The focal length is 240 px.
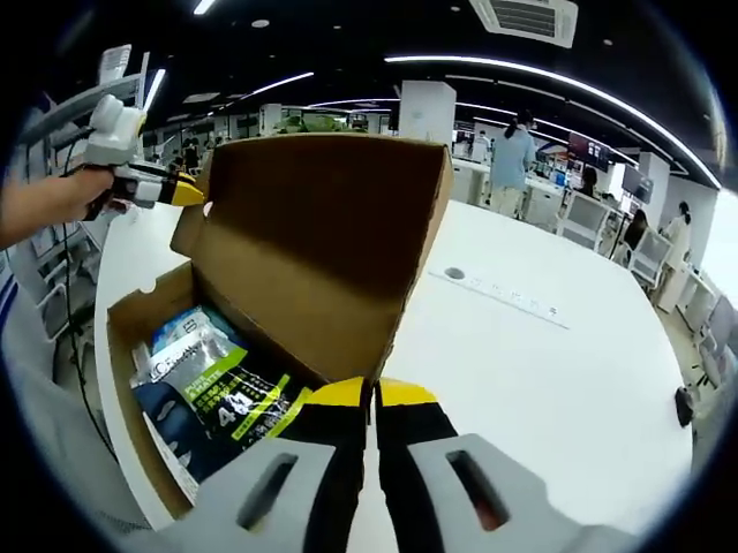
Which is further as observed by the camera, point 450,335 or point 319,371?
point 450,335

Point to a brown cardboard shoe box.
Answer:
[120, 371]

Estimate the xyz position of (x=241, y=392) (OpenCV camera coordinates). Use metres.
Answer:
(-0.100, 0.094, 0.154)

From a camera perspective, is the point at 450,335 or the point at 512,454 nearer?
the point at 512,454

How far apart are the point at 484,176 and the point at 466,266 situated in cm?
297.9

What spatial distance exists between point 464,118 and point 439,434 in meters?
6.958

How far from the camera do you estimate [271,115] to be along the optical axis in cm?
515.8

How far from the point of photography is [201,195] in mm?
243

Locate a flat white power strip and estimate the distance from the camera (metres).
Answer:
[496,294], 0.398 metres

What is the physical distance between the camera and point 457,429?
7.74 inches

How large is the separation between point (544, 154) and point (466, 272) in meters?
6.474

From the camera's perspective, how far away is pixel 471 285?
41.8cm

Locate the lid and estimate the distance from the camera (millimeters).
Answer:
(322,254), 173 millimeters

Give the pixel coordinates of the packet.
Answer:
[211,380]

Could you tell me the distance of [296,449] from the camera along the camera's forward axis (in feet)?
0.180

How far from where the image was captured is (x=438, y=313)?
0.351 meters

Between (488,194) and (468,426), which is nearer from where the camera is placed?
(468,426)

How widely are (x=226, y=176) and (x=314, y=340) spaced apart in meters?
0.227

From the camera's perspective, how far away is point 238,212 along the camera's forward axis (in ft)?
0.754

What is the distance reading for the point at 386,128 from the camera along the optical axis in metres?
5.329

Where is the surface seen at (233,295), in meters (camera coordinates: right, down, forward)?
(-0.131, 0.022, 0.207)
